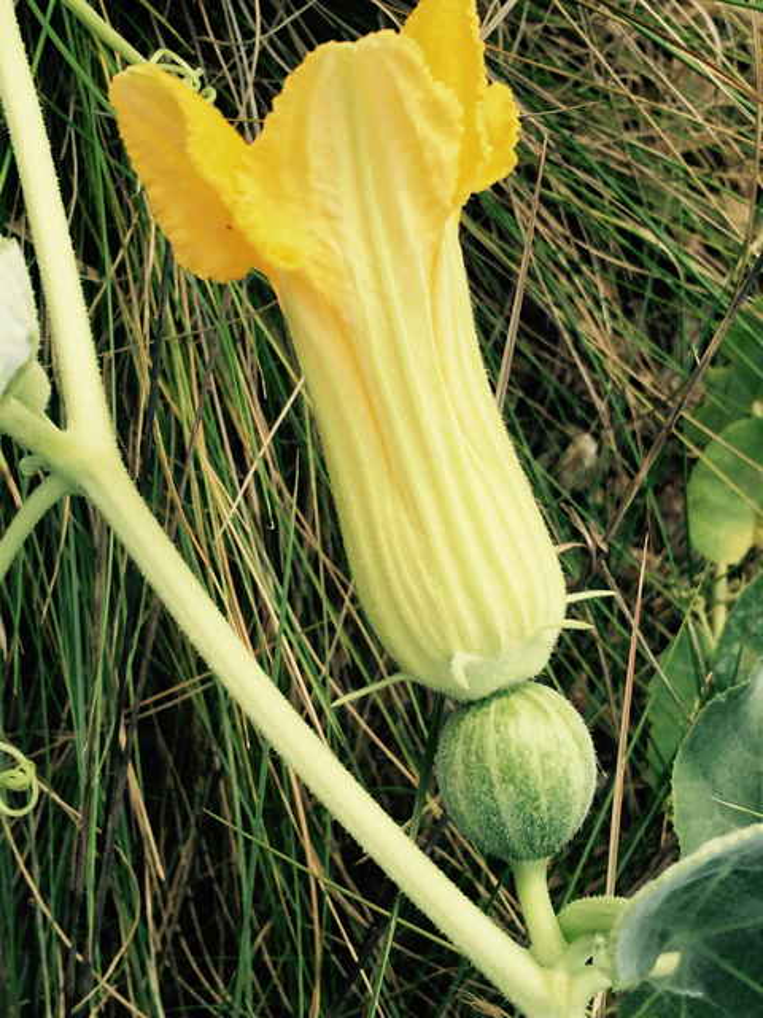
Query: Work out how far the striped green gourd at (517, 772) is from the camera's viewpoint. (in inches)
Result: 9.0 in
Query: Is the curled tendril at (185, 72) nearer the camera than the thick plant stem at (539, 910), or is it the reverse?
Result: The thick plant stem
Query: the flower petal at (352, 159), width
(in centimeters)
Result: 2.9 cm
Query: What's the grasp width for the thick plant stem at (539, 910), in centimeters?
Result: 0.4 cm
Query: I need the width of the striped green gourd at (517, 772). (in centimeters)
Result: 2.3 cm
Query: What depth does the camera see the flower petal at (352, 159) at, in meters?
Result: 0.222 m
